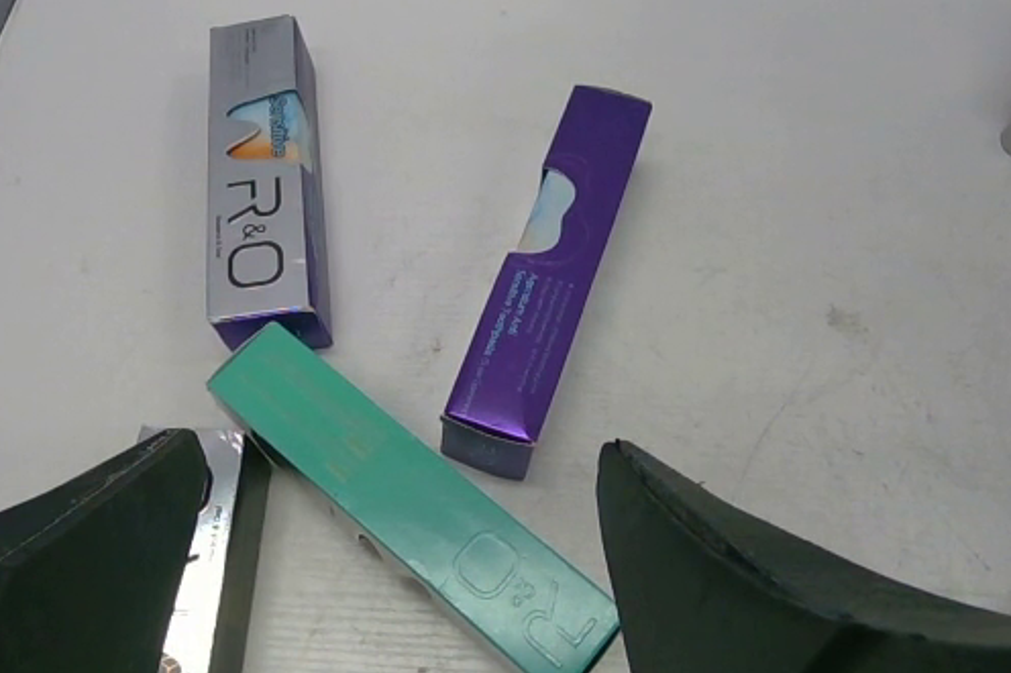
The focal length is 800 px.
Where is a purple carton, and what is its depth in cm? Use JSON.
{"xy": [551, 284], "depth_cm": 34.2}
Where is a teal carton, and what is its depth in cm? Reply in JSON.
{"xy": [410, 519], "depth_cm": 30.1}
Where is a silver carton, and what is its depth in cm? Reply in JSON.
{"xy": [270, 180], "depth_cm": 38.5}
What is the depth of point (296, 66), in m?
0.42
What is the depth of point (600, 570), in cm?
33.5
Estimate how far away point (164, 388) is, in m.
0.39
